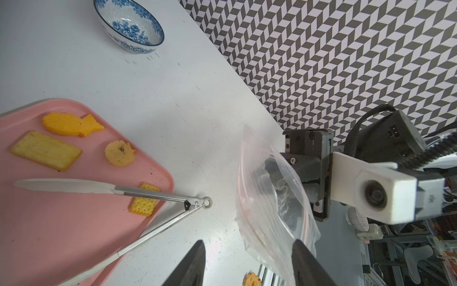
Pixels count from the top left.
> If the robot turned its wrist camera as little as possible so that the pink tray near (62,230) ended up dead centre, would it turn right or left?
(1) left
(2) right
1
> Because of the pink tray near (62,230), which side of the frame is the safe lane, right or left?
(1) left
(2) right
2
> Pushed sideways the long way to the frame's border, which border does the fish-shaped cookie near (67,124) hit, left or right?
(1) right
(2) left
1
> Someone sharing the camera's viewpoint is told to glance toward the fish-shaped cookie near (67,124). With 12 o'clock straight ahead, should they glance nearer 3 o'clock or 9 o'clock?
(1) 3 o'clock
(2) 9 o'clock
2
